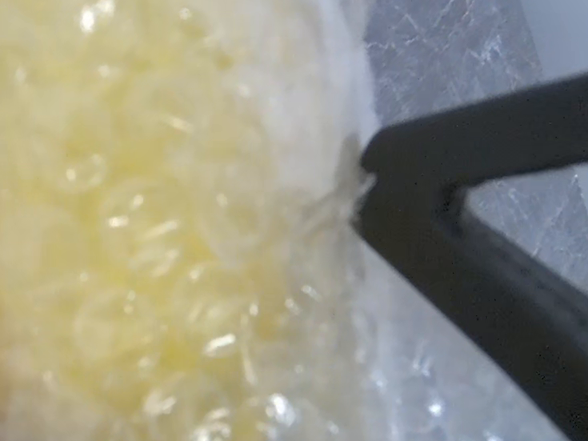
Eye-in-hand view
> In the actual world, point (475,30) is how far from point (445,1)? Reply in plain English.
About 2.5 centimeters apart.
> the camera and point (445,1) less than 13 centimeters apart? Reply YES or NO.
NO.
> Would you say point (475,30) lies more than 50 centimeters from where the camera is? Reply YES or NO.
NO.
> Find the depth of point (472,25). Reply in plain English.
About 28.9 centimeters from the camera.
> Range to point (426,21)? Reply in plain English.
It's roughly 26.0 centimeters from the lens.
